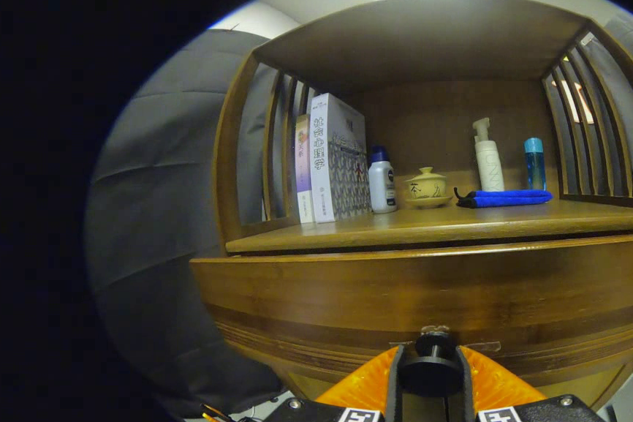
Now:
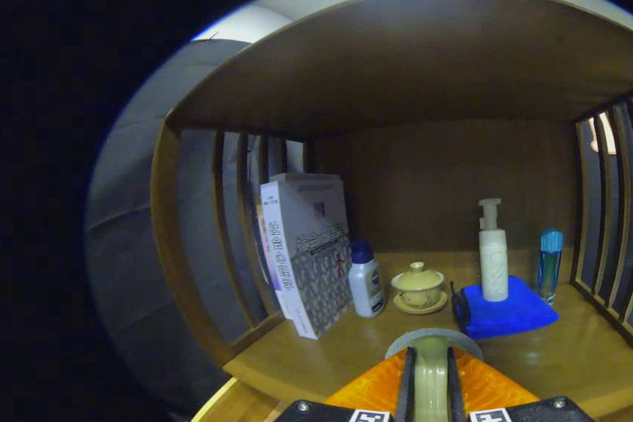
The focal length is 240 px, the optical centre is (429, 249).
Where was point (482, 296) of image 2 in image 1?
[482, 190]
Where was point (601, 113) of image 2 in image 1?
[555, 67]
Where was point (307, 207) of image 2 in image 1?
[342, 118]
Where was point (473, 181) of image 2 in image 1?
[467, 119]
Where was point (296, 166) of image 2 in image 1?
hidden
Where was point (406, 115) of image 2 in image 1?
[415, 75]
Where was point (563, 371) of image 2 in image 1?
[568, 209]
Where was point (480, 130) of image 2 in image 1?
[470, 86]
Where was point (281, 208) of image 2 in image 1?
[327, 108]
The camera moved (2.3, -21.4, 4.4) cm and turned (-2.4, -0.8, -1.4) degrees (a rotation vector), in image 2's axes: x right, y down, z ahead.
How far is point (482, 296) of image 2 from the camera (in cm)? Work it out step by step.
Match in image 1: (482, 190)
Lens distortion: too large to triangulate
Depth ≈ 37.3 cm
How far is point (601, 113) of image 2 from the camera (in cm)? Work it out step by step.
Match in image 1: (555, 67)
Lens distortion: too large to triangulate
Depth ≈ 22.4 cm
